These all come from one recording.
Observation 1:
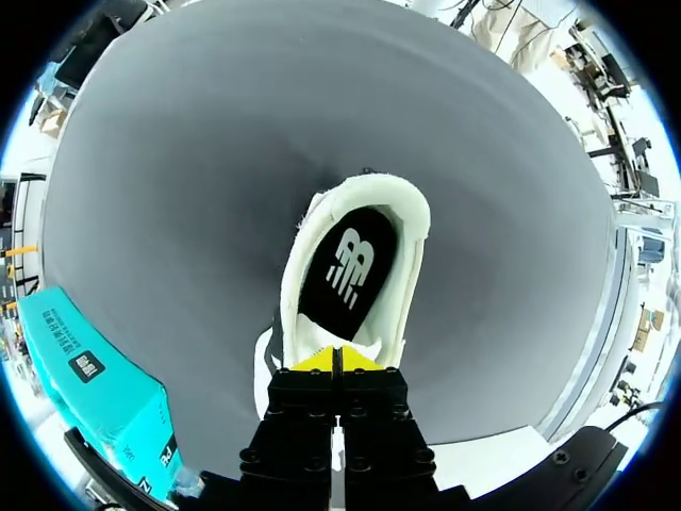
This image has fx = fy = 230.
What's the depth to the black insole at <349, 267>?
around 16.9 cm
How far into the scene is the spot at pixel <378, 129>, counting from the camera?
around 19.9 cm
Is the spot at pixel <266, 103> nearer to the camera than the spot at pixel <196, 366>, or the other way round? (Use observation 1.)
the spot at pixel <266, 103>
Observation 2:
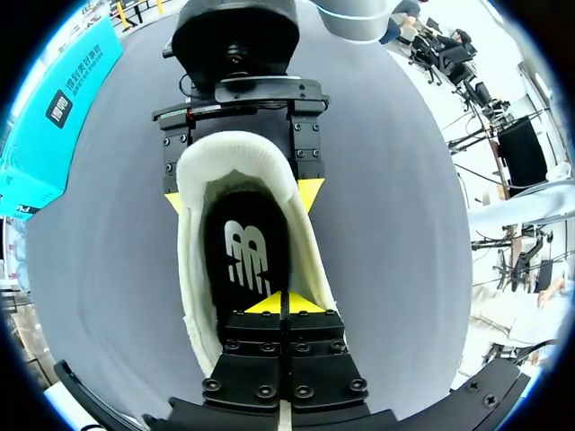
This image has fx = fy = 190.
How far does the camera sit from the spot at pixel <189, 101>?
around 11.2 cm
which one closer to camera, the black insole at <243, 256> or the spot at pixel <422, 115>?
the black insole at <243, 256>
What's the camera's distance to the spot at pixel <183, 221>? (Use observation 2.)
around 8.2 cm
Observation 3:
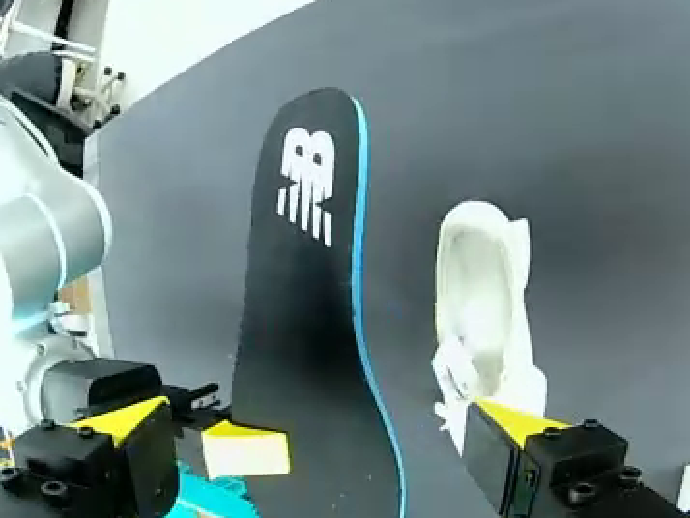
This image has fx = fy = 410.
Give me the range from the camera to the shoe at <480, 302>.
around 38.2 cm
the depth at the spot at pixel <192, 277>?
around 63.3 cm
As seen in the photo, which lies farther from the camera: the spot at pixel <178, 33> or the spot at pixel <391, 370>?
the spot at pixel <178, 33>
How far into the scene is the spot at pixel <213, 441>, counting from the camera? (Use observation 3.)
around 17.0 cm
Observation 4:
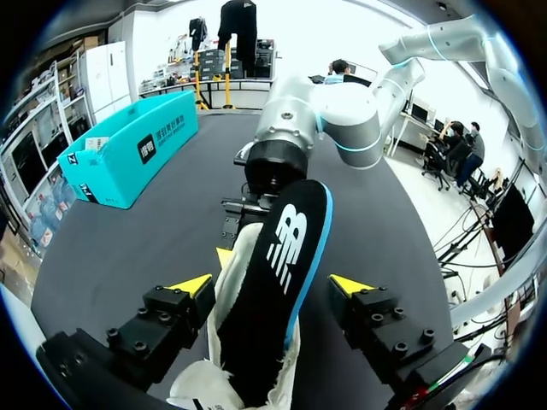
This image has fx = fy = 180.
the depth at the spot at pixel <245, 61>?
around 152.2 cm
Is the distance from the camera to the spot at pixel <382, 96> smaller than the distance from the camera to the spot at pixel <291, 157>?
no
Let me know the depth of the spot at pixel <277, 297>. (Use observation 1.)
around 21.4 cm
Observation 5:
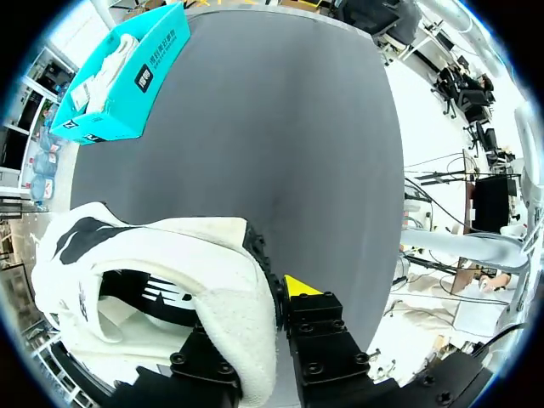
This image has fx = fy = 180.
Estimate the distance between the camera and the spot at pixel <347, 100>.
around 37.4 cm
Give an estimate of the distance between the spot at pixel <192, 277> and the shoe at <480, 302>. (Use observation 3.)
around 45.6 cm
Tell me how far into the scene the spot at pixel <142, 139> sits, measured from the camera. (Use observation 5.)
around 31.9 cm
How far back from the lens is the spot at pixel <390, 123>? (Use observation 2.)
around 22.8 cm
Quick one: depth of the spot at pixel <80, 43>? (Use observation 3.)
around 244.1 cm
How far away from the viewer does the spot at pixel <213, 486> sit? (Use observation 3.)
around 49.4 cm
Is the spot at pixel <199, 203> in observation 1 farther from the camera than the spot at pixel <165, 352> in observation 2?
yes
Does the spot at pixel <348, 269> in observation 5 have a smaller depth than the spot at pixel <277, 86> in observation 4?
no
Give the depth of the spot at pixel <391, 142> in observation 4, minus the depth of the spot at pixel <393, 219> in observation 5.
200.8 cm
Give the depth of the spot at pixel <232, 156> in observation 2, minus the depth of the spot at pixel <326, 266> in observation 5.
-30.0 cm
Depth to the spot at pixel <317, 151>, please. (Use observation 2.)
around 13.0 cm
